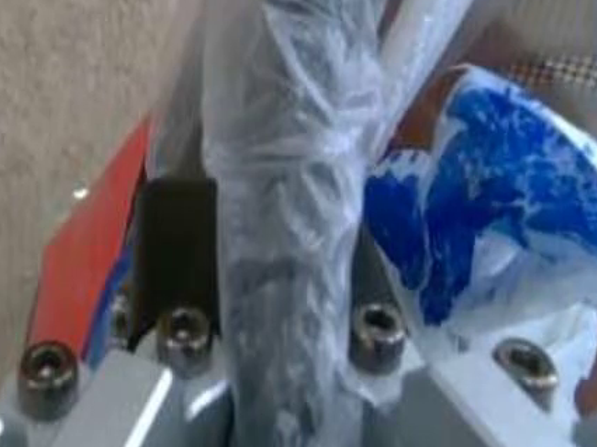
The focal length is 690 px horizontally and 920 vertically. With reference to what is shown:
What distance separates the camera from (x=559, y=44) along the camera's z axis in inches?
8.98

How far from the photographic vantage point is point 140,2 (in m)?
0.492

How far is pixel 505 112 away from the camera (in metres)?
0.136

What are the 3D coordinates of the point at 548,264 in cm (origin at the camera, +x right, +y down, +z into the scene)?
(4.5, 0.5, 13.6)

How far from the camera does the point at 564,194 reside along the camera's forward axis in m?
0.130

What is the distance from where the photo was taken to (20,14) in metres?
0.441

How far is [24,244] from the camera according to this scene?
0.403 meters

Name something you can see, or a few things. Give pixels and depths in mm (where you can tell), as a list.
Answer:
- clear liner [300,83]
- blue-and-white wad [517,202]: 135 mm

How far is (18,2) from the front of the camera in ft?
1.455

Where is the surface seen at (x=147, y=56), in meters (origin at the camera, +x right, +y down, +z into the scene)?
(-0.109, -0.091, 0.481)

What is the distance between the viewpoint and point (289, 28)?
0.354 ft

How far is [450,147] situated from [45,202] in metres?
0.335
